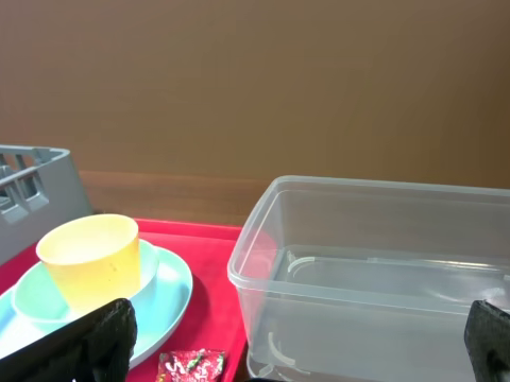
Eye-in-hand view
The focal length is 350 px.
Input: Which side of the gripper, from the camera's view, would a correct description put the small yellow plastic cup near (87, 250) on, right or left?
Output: left
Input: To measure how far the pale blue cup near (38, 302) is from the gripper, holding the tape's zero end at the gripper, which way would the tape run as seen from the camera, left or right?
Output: left
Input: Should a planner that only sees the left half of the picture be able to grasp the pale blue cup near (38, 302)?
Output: yes
